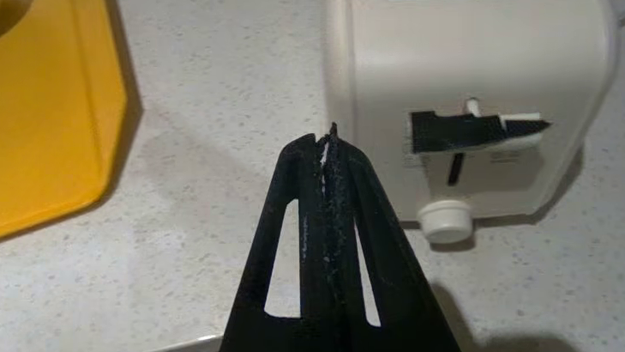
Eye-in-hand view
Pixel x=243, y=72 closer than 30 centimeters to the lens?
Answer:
No.
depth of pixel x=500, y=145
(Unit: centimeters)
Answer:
~24.6 centimeters.
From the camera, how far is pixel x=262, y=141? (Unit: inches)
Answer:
~16.5 inches.
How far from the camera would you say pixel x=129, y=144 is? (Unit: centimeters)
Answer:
~42.4 centimeters.
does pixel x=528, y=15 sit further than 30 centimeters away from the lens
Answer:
No.
